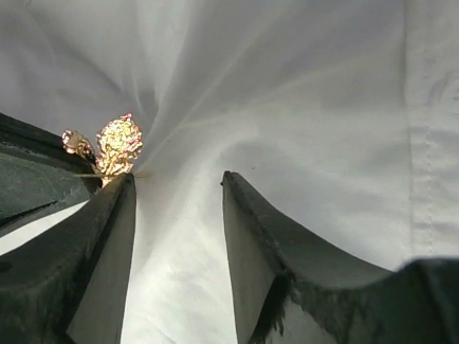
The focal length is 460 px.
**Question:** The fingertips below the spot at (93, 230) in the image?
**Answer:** No.

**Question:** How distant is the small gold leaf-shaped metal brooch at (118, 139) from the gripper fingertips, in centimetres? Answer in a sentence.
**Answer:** From the fingertips, the distance to the small gold leaf-shaped metal brooch at (118, 139) comes to 2.5 cm.

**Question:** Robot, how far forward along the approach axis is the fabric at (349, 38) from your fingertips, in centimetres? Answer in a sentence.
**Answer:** Looking down the gripper's axis, the fingertips are behind the fabric at (349, 38) by 2.4 cm.

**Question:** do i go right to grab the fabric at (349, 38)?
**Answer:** yes

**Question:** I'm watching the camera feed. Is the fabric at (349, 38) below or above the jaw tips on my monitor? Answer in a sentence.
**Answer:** The fabric at (349, 38) appears above the jaw tips in the picture.

